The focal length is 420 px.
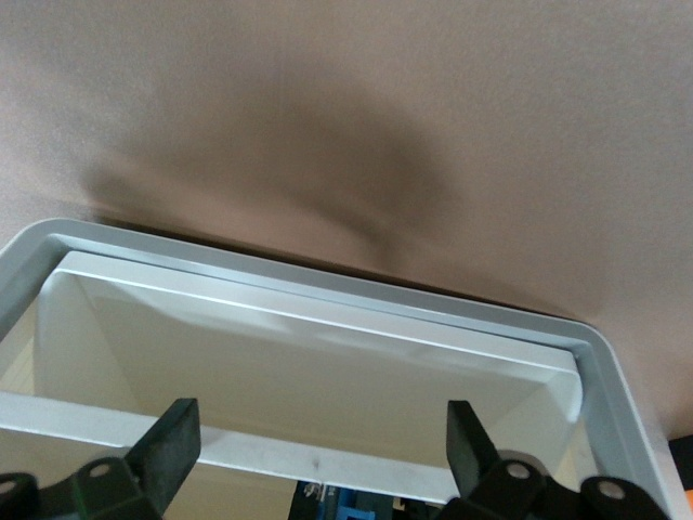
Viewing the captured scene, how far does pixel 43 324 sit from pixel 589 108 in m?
0.23

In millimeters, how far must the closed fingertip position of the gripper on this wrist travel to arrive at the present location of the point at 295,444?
14

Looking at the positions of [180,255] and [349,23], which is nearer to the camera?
[349,23]

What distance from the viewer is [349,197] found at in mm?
175

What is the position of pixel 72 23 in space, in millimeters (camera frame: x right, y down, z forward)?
(-92, -80, 138)

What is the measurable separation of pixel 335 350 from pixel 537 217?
0.11m

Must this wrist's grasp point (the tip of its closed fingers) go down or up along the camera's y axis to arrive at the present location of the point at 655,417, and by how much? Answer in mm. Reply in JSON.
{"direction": "down", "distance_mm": 37}

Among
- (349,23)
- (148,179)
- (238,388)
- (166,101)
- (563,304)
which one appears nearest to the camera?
(349,23)

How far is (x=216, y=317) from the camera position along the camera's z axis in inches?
7.93

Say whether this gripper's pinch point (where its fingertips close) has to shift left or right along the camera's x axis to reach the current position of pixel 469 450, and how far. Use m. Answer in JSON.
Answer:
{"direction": "right", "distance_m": 0.045}

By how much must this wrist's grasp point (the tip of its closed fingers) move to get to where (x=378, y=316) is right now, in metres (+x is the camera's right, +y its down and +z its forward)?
(0.024, -0.038, 0.033)

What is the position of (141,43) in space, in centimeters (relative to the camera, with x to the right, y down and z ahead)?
(-7.0, -7.4, 14.0)

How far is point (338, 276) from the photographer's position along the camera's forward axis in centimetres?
20.2

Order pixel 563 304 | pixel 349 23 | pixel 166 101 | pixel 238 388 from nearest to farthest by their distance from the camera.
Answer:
1. pixel 349 23
2. pixel 166 101
3. pixel 563 304
4. pixel 238 388

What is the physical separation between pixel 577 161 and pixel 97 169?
19.5 cm

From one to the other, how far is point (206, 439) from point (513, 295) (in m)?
0.15

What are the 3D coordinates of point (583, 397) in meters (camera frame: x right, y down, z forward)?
(0.113, 0.064, 0.202)

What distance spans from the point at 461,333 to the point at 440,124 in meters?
0.10

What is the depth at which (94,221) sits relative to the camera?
208mm

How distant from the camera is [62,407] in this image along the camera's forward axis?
14.9cm

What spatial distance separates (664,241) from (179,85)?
196 mm

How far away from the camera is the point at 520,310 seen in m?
0.21

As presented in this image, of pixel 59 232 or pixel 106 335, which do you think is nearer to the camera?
pixel 59 232

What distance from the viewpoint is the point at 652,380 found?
9.47 inches

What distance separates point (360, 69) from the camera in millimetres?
136

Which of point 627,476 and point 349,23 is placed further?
point 627,476

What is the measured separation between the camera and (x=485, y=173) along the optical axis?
0.515 feet
